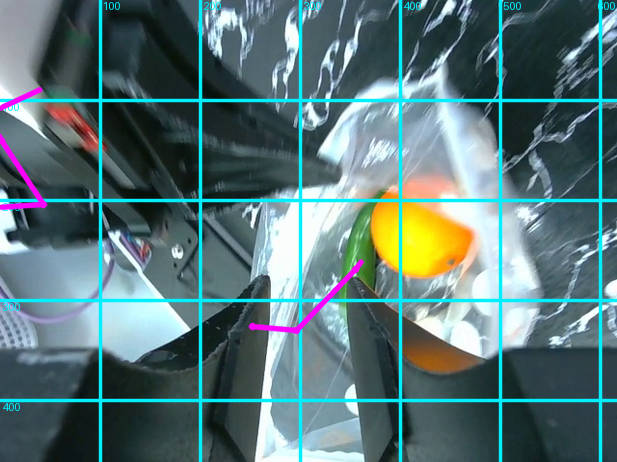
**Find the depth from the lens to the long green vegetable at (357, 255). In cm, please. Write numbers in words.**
thirty-three centimetres

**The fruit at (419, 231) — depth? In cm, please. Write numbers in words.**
twenty-six centimetres

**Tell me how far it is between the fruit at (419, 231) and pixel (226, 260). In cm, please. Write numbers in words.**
twenty-four centimetres

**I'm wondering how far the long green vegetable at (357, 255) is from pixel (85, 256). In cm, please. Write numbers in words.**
forty-two centimetres

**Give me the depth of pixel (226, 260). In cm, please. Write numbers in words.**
forty-three centimetres

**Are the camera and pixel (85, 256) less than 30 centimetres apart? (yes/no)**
no

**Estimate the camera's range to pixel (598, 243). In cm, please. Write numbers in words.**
twenty-seven centimetres

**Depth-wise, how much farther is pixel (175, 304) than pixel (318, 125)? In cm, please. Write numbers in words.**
eleven centimetres

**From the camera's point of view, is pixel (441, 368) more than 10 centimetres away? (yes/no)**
no

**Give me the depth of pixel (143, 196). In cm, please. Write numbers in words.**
seventeen centimetres

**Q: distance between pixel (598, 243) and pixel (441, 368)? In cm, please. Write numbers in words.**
twenty-eight centimetres

